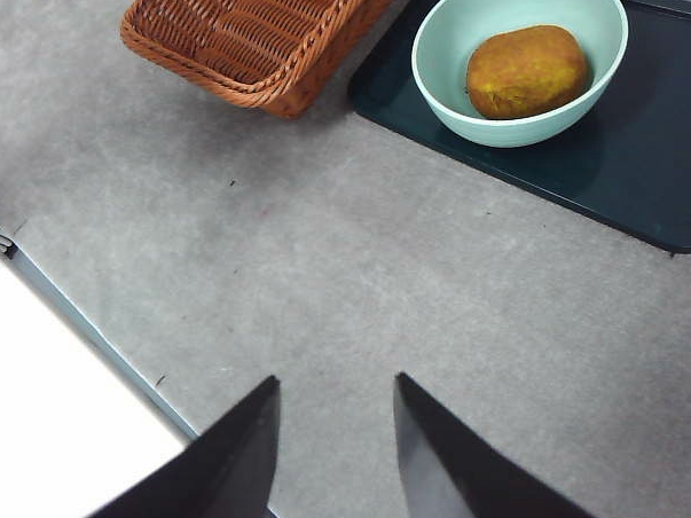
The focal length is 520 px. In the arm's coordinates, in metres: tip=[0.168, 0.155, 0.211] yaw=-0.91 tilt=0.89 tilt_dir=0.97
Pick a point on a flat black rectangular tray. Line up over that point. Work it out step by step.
Flat black rectangular tray: pixel (635, 166)
Spot straight below the gripper: (454, 469)
Gap right in the image ≈ 0.125 m
Gap up in the image ≈ 0.167 m
Image right, in the arm's axes = (cos(yaw), sin(yaw)) = (cos(-0.91), sin(-0.91)) = (0.614, -0.790)
Image up, in the arm's axes = (-sin(yaw), cos(yaw)) = (0.790, 0.614)
Move = gap right × image right + gap up × image up = 0.125 × (0.614, -0.790) + 0.167 × (0.790, 0.614) = (0.209, 0.004) m
New position = tip + move = (0.168, 0.155) + (0.209, 0.004) = (0.377, 0.159) m
Distance to move = √(0.209² + 0.004²) = 0.209 m
Already lined up (within 0.02 m)? 0.209 ≥ 0.02, so no
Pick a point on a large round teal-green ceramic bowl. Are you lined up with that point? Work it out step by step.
Large round teal-green ceramic bowl: pixel (445, 65)
Spot straight below the gripper: (454, 469)
Gap right in the image ≈ 0.025 m
Gap up in the image ≈ 0.252 m
Image right, in the arm's axes = (cos(yaw), sin(yaw)) = (cos(-0.91), sin(-0.91)) = (0.614, -0.790)
Image up, in the arm's axes = (-sin(yaw), cos(yaw)) = (0.790, 0.614)
Move = gap right × image right + gap up × image up = 0.025 × (0.614, -0.790) + 0.252 × (0.790, 0.614) = (0.214, 0.135) m
New position = tip + move = (0.168, 0.155) + (0.214, 0.135) = (0.382, 0.290) m
Distance to move = √(0.214² + 0.135²) = 0.253 m
Lined up (within 0.02 m)? 0.253 ≥ 0.02, so no
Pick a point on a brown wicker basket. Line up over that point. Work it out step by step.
Brown wicker basket: pixel (251, 40)
Spot straight below the gripper: (454, 469)
Gap right in the image ≈ -0.135 m
Gap up in the image ≈ 0.349 m
Image right, in the arm's axes = (cos(yaw), sin(yaw)) = (cos(-0.91), sin(-0.91)) = (0.614, -0.790)
Image up, in the arm's axes = (-sin(yaw), cos(yaw)) = (0.790, 0.614)
Move = gap right × image right + gap up × image up = -0.135 × (0.614, -0.790) + 0.349 × (0.790, 0.614) = (0.193, 0.321) m
New position = tip + move = (0.168, 0.155) + (0.193, 0.321) = (0.361, 0.476) m
Distance to move = √(0.193² + 0.321²) = 0.375 m
Already lined up (within 0.02 m)? 0.375 ≥ 0.02, so no
